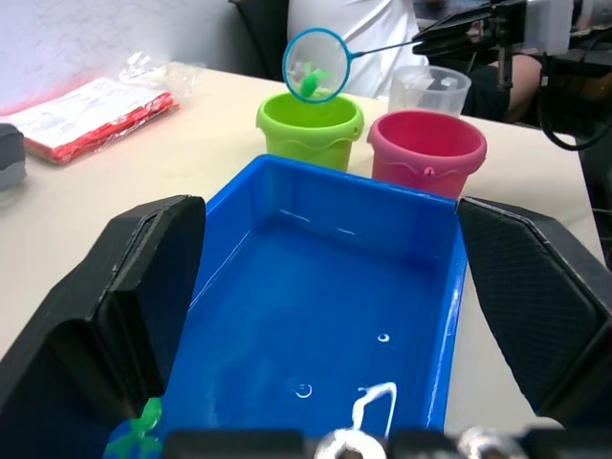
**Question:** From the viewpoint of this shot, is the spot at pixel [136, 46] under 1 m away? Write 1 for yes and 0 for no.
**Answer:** 1

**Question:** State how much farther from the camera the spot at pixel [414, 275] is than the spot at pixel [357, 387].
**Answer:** approximately 0.09 m

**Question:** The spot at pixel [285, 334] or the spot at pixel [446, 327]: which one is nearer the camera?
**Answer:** the spot at pixel [446, 327]

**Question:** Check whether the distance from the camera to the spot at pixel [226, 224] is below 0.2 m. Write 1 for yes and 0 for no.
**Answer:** 0

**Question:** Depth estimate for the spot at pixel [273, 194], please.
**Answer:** approximately 0.36 m

